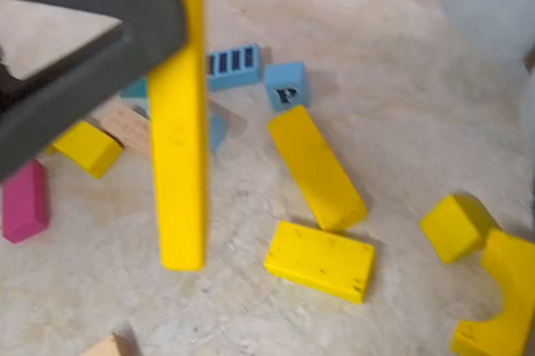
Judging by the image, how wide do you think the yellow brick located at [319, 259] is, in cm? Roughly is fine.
3 cm
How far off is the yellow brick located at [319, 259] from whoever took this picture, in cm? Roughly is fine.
26 cm
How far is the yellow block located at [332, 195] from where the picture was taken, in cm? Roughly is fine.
28 cm
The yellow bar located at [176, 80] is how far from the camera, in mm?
128 mm
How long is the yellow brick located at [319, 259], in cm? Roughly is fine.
6 cm
